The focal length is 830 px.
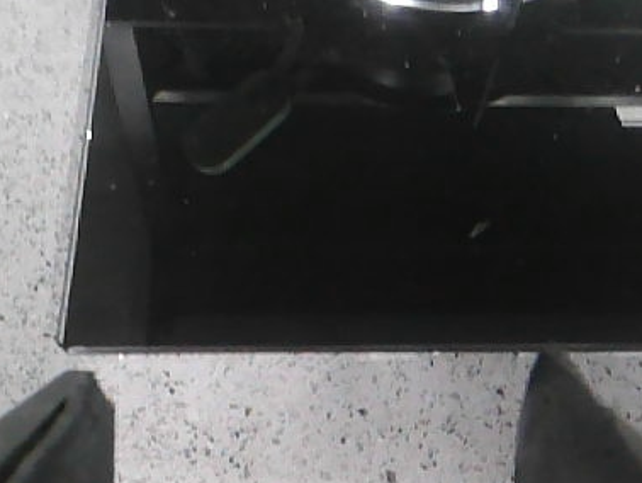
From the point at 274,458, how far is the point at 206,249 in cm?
7.9

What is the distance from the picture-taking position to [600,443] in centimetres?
9.7

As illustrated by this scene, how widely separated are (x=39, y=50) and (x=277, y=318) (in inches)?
6.06

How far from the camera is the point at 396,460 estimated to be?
0.272 metres

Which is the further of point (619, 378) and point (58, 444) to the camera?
point (619, 378)

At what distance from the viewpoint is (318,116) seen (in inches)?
13.07

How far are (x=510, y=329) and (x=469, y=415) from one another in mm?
34

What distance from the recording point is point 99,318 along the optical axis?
0.942 ft

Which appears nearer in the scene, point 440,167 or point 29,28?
point 440,167

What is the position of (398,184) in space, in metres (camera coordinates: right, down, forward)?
(0.029, -0.022, 0.318)

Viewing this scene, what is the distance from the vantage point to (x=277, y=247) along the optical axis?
0.303m

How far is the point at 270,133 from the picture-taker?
1.073ft

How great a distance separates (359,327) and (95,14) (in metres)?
0.177

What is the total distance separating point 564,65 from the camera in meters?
0.350

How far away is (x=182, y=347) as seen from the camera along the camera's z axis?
0.285 m

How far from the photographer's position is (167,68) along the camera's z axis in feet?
1.116

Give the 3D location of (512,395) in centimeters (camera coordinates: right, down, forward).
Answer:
(6.5, 5.3, 28.5)

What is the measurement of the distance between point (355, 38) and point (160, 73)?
8.2cm

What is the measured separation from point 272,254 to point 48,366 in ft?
0.278

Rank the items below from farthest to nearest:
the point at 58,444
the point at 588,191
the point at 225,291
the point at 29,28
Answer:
the point at 29,28 → the point at 588,191 → the point at 225,291 → the point at 58,444

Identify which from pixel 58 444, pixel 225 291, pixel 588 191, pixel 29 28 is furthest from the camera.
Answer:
pixel 29 28

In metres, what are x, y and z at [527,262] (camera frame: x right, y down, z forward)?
(0.076, 0.008, 0.305)

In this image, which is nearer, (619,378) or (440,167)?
(619,378)
